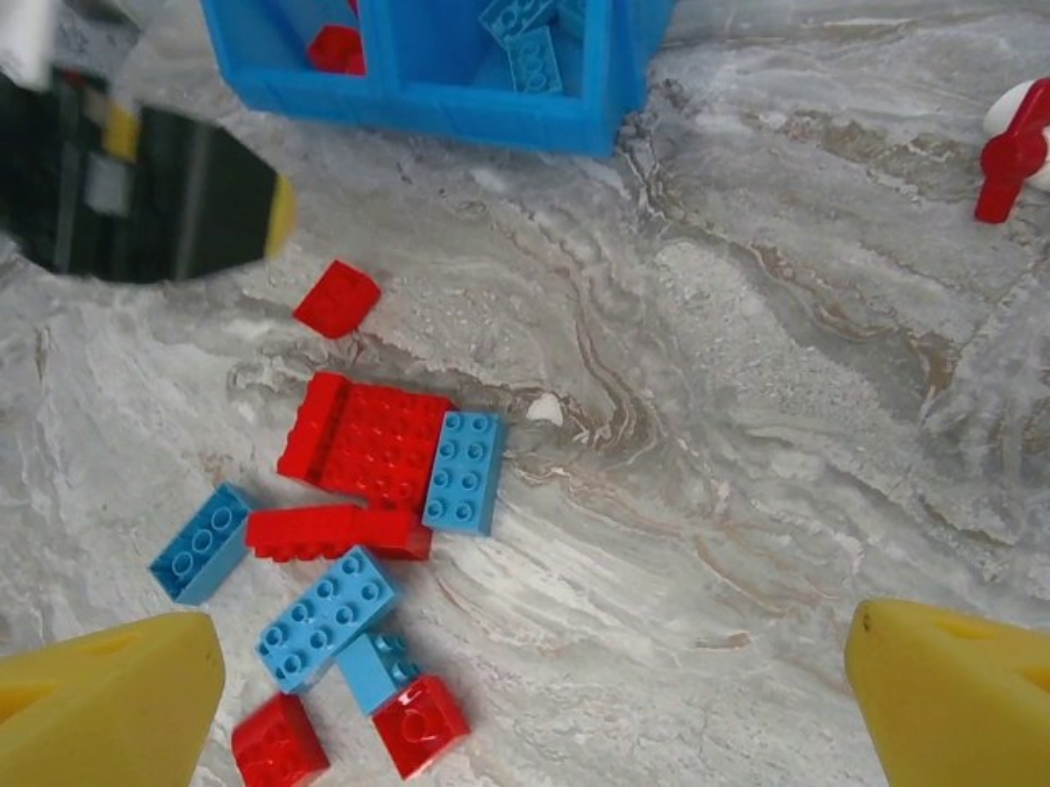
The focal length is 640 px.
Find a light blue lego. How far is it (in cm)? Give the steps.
Location: (205, 550)
Edges: (167, 594), (251, 500)
Span in pixels = √((251 - 167)² + (594 - 500)²) = 126 px
Physical span ≈ 6.9 cm
Distance = focal length × physical span / span in pixels = 640 × 6.9 / 126 = 35.0 cm
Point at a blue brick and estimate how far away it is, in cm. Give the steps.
Location: (355, 594)
Edges: (302, 596), (347, 644)
Span in pixels = √((347 - 302)² + (644 - 596)²) = 66 px
Physical span ≈ 3.2 cm
Distance = focal length × physical span / span in pixels = 640 × 3.2 / 66 = 31.0 cm
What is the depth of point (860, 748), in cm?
26.4
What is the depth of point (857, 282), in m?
0.34
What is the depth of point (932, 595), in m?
0.28
